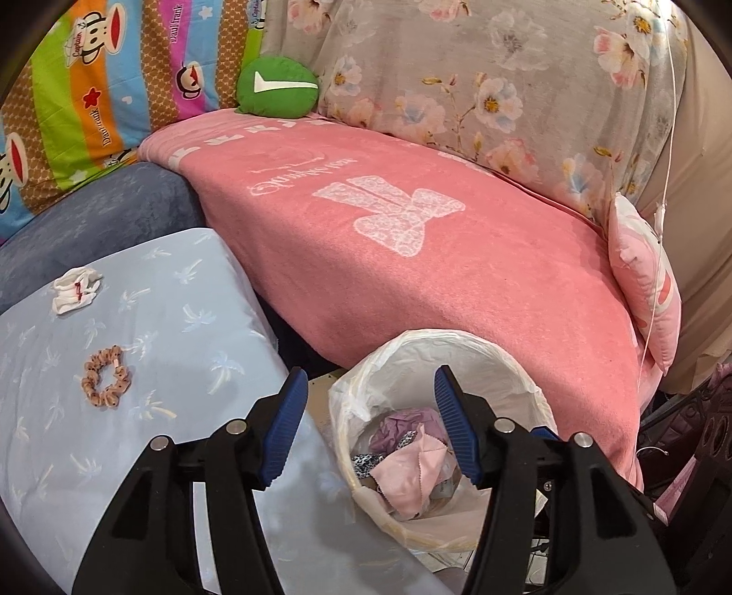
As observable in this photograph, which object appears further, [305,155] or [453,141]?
[453,141]

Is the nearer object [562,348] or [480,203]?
[562,348]

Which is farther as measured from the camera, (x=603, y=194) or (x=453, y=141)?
(x=453, y=141)

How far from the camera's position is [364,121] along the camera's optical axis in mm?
946

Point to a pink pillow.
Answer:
(650, 293)

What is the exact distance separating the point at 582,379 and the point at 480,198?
0.47 metres

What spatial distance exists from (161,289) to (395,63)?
95.0cm

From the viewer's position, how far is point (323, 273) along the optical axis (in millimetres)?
416

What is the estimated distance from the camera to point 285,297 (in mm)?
502

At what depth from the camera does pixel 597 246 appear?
59.3 cm

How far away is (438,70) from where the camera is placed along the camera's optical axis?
654 millimetres

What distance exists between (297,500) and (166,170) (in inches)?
33.03

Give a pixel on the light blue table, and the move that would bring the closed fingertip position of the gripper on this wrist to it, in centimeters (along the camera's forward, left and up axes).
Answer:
(183, 321), offset (15.1, 22.6, 0.9)

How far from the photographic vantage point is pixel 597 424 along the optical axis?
0.886 ft

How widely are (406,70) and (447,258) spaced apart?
76.3 centimetres

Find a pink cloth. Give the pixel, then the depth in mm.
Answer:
(412, 476), 347 mm

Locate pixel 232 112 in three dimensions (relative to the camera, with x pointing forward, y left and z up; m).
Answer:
(0.846, 0.563, 0.753)

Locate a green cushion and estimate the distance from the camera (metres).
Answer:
[277,85], 0.830 metres

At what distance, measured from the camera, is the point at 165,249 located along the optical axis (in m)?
0.36

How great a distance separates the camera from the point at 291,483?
7.66 inches

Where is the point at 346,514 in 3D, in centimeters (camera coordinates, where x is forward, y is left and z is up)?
(18.4, 2.2, -17.8)

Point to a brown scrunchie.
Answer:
(106, 376)

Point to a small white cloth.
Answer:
(76, 289)
